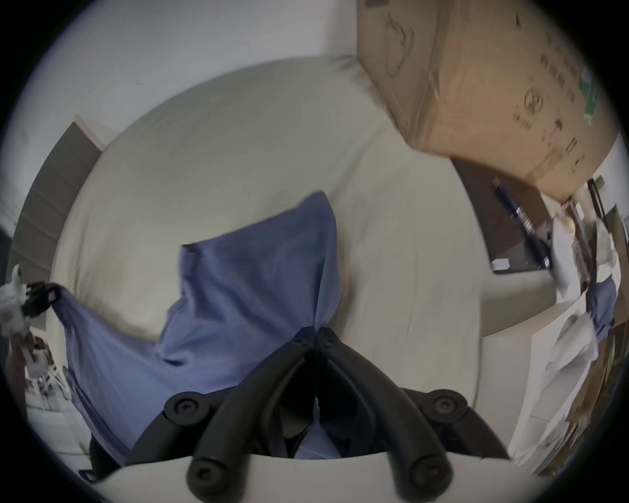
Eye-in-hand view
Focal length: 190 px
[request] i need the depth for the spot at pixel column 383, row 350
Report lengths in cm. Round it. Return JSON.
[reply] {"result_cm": 13}
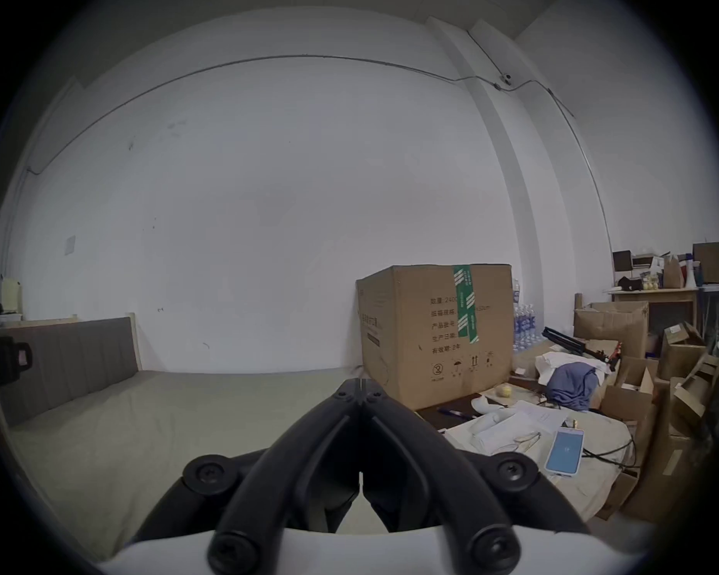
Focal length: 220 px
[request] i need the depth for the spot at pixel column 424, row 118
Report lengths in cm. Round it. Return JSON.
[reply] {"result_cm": 144}
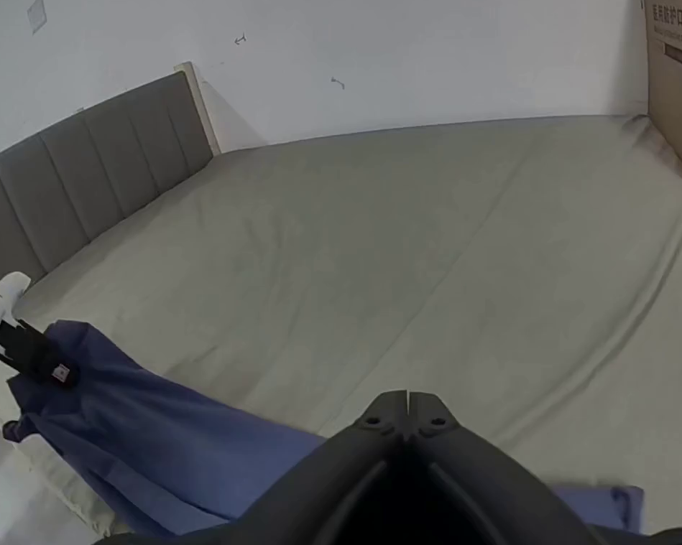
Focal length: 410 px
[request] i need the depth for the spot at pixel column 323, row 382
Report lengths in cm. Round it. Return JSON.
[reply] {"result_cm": 43}
